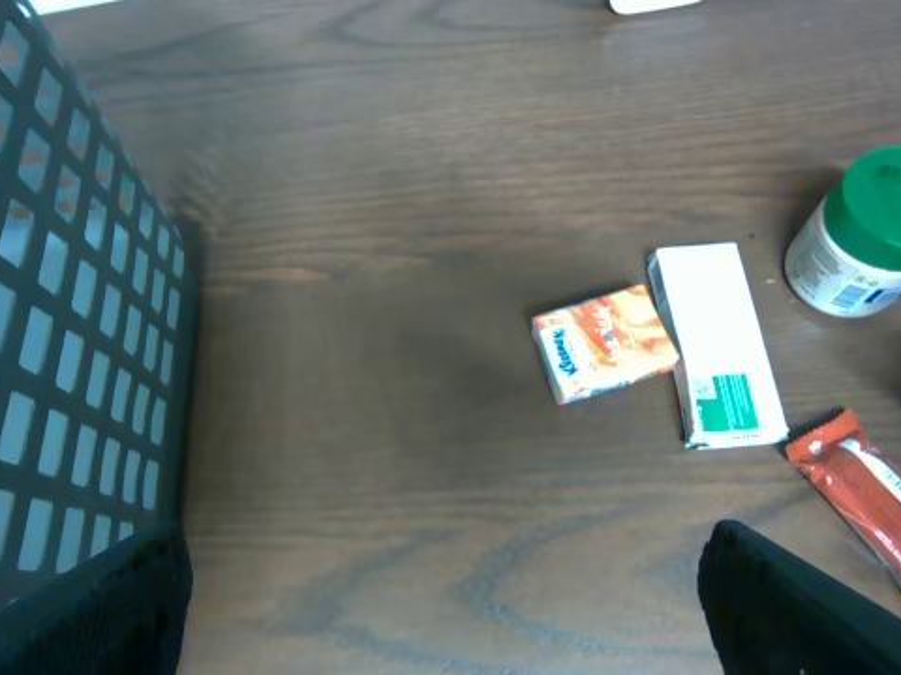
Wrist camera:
- What gripper opening do I need for the white box at (x=733, y=415)?
[A] 1.8 cm
[B] 2.9 cm
[C] 4.9 cm
- [C]
- how long the white box at (x=733, y=415) is?
[A] 18.4 cm
[B] 12.3 cm
[C] 8.2 cm
- [B]
- i need the depth for the white box at (x=733, y=415)
[A] 34.1 cm
[B] 19.7 cm
- [A]
